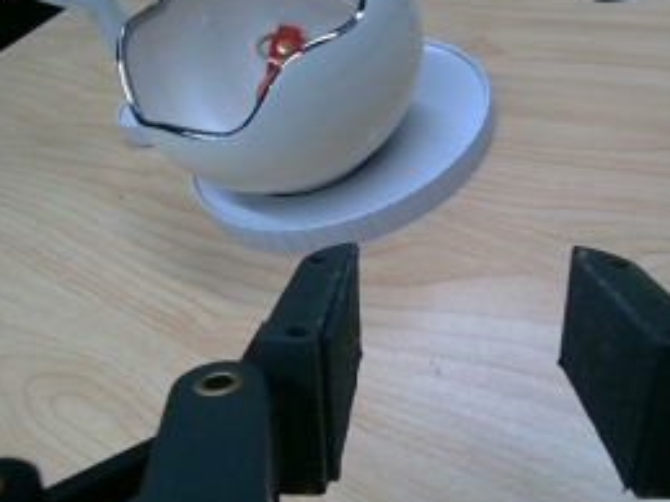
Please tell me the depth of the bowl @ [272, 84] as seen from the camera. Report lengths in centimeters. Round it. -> 21 centimeters.
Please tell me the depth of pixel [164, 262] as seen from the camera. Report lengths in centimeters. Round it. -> 30 centimeters.
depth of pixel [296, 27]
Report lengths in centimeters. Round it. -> 32 centimeters.
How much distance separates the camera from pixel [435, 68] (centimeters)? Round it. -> 32 centimeters.
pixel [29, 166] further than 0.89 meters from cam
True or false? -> False.
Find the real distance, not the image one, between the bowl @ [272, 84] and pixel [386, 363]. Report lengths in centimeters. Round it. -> 11 centimeters.
